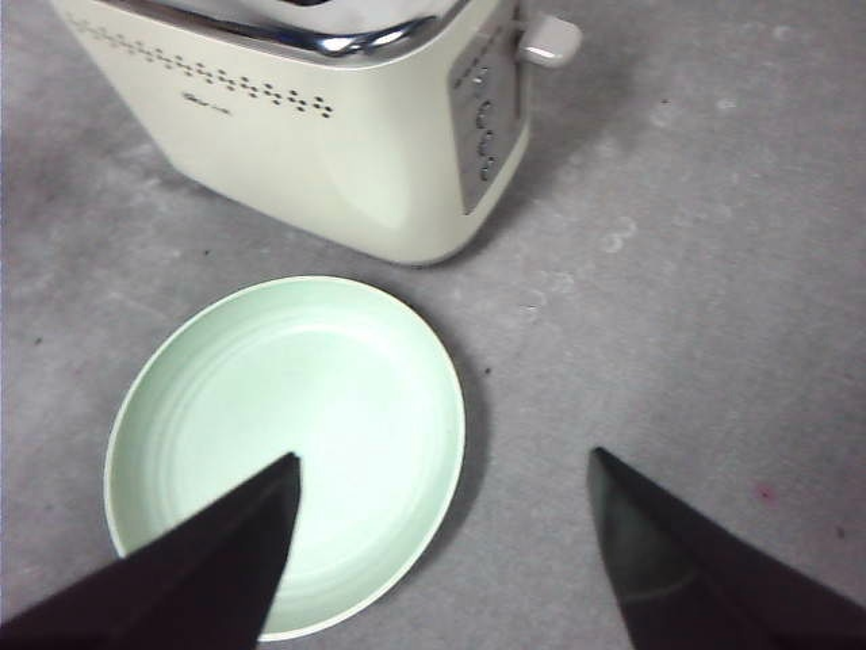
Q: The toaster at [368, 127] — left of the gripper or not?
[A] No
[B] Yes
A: [B] Yes
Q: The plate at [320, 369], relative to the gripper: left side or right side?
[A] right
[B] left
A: [B] left
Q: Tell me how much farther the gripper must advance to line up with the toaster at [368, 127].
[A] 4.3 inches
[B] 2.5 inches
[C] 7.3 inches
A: [C] 7.3 inches
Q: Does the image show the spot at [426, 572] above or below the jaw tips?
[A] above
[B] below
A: [B] below
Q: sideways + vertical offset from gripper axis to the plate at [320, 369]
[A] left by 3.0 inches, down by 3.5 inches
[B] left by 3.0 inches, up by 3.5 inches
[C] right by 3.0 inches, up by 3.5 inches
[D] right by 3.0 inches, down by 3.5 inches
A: [A] left by 3.0 inches, down by 3.5 inches
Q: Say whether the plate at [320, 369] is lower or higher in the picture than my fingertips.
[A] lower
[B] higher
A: [B] higher
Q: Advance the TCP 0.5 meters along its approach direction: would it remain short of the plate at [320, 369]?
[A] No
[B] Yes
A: [A] No
